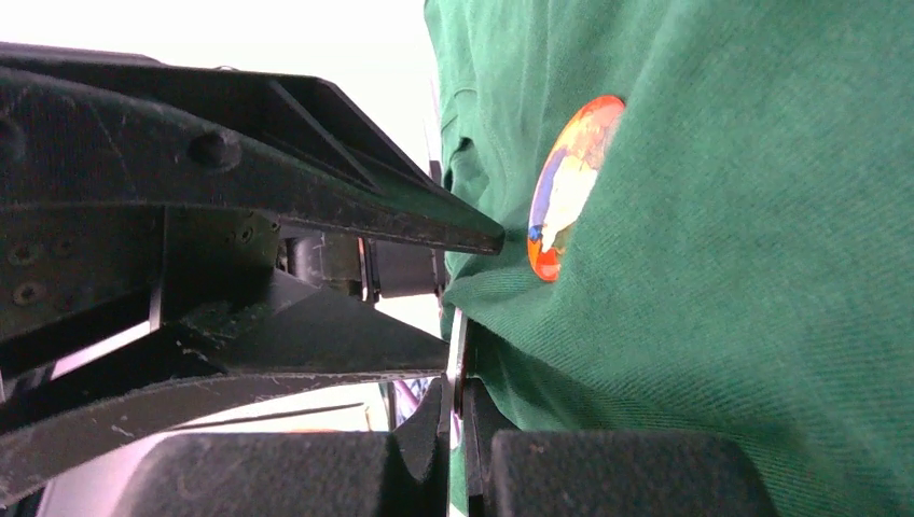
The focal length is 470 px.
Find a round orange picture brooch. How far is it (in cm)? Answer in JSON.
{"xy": [572, 166], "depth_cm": 10.9}
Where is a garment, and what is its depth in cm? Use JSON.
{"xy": [721, 318], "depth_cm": 7.0}
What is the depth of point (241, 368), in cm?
13.4
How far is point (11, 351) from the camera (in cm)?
11.6
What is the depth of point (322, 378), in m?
0.14
